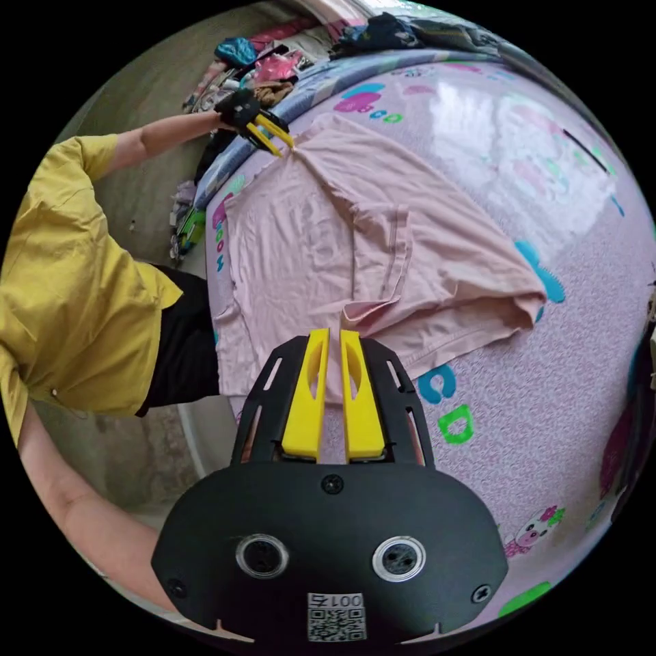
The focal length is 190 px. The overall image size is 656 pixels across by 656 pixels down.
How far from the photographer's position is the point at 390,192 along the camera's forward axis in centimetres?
29.4

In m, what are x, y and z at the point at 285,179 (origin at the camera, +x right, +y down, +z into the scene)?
(-0.129, -0.461, 0.458)

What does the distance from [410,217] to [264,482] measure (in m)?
0.372

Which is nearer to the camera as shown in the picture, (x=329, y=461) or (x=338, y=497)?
(x=338, y=497)

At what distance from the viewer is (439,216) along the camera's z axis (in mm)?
252

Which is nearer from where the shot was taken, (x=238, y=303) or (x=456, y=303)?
(x=456, y=303)

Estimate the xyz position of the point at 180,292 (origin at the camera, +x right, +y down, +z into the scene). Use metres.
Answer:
(-0.513, -0.141, 0.541)

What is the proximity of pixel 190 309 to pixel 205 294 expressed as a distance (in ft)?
0.311

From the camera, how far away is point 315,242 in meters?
0.383

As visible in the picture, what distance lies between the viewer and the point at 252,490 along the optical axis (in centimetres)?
4.1

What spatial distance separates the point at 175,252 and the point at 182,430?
3499 millimetres

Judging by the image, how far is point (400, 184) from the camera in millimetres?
283

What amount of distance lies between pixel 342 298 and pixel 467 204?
28.4cm

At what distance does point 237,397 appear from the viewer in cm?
46.2

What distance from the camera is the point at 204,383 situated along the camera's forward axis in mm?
565

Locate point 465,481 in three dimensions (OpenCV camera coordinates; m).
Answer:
(0.206, 0.222, 0.190)

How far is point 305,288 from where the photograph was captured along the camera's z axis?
0.383 meters

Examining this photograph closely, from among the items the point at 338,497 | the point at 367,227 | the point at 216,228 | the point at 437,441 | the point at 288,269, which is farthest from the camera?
the point at 216,228

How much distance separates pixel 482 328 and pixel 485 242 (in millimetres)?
136

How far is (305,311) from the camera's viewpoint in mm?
372

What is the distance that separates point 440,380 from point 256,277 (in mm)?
448

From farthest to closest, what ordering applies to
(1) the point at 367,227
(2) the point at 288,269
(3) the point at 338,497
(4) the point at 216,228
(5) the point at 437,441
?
(4) the point at 216,228, (2) the point at 288,269, (1) the point at 367,227, (5) the point at 437,441, (3) the point at 338,497

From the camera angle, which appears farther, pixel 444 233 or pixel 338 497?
pixel 444 233
